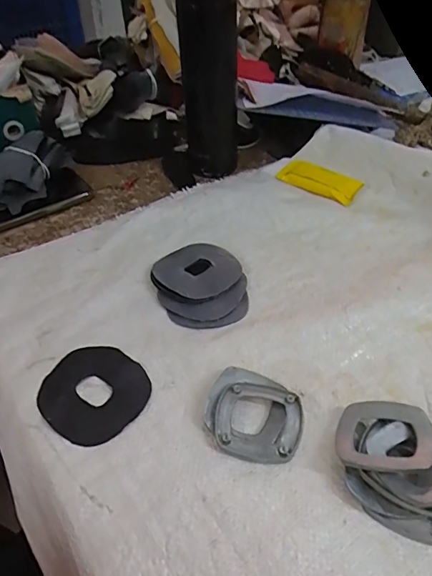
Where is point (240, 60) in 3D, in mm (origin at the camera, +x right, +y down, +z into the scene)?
(38, -351, 680)

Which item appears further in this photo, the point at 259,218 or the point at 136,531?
the point at 259,218

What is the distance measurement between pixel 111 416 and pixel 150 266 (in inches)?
6.75

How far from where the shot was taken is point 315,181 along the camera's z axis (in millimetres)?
562

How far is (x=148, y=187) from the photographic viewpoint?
1.887 feet

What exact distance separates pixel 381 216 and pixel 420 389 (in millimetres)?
238

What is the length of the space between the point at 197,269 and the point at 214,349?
95mm

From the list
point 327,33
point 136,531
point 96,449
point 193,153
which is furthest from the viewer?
point 327,33

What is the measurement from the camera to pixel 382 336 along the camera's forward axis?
0.380 meters

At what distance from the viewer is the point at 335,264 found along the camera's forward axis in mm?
449

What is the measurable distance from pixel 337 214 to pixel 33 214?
1.161ft

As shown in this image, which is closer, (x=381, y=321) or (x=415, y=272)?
(x=381, y=321)

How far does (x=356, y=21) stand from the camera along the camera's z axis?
2.300 ft

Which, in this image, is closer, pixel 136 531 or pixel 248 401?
pixel 136 531

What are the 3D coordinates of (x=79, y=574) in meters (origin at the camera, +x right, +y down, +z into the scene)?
(-0.082, 0.173, 0.267)

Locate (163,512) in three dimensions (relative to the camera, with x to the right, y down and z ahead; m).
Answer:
(-0.033, 0.143, 0.281)

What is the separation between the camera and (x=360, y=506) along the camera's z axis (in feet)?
0.932

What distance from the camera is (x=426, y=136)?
2.045 feet

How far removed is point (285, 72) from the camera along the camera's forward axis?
28.74 inches

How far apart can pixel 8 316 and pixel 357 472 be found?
1.047ft

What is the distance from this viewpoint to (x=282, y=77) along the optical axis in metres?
0.720

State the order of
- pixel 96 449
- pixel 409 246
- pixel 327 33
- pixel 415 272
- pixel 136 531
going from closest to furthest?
1. pixel 136 531
2. pixel 96 449
3. pixel 415 272
4. pixel 409 246
5. pixel 327 33

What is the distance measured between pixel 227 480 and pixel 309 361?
119mm
